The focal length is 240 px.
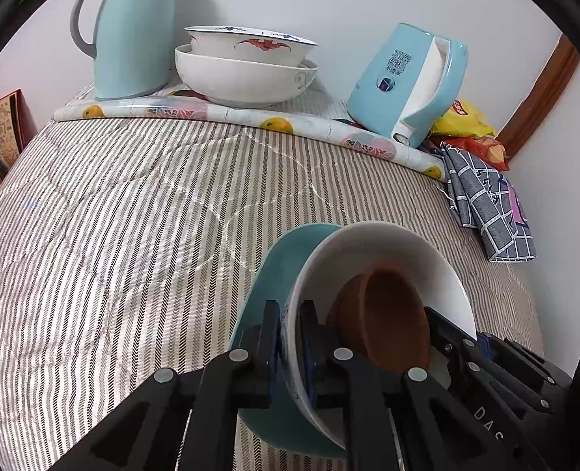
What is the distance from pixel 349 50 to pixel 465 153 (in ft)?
0.90

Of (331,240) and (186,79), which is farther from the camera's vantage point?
(186,79)

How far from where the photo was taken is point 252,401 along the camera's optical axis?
0.06 meters

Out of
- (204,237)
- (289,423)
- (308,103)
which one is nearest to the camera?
(289,423)

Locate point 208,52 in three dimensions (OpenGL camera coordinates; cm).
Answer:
(-9.2, 21.1, -20.6)

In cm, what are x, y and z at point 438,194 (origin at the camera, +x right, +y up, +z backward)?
(23.2, 6.7, -32.3)

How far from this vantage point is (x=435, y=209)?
29.5 centimetres

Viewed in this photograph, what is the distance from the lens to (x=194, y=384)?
0.07 meters

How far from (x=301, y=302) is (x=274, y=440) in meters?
0.07

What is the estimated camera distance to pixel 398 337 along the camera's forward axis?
0.12 m

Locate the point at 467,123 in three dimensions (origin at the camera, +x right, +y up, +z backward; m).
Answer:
(0.352, 0.225, -0.344)

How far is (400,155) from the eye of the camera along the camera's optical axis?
0.989 ft

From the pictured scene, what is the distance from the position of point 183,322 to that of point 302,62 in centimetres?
35.6

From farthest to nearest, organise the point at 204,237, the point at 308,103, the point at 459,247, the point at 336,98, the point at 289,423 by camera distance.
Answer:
the point at 336,98
the point at 308,103
the point at 459,247
the point at 204,237
the point at 289,423

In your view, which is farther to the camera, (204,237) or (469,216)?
(469,216)

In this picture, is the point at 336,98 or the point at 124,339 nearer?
the point at 124,339

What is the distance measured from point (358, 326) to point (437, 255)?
0.08 meters

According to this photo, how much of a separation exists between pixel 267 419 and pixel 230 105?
0.30m

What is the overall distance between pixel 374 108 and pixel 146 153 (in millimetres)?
314

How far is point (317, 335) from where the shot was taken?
8.7 centimetres

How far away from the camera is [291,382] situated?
2.98 inches

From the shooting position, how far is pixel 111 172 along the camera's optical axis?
0.602 feet

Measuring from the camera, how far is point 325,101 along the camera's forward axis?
1.255 ft
